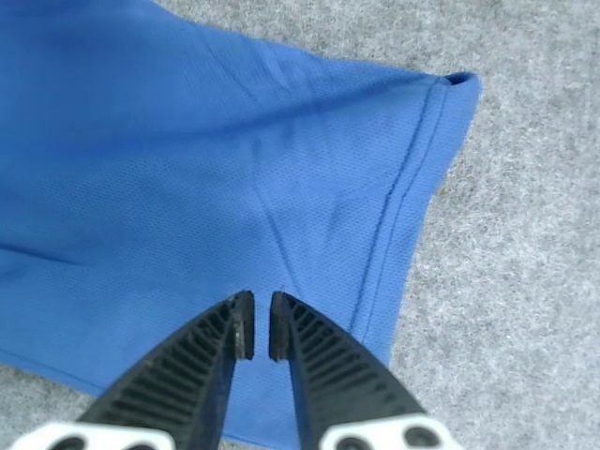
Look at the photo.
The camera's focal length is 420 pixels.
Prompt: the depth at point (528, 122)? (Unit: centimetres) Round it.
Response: 19 centimetres

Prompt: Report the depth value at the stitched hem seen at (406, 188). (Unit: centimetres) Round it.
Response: 18 centimetres

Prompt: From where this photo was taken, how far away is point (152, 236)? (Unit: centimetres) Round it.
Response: 18 centimetres

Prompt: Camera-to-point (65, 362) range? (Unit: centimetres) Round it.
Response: 17 centimetres

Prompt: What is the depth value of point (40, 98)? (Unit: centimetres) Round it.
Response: 18 centimetres

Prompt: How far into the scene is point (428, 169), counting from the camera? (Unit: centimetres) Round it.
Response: 18 centimetres

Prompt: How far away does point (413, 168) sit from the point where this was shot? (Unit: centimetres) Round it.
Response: 18 centimetres

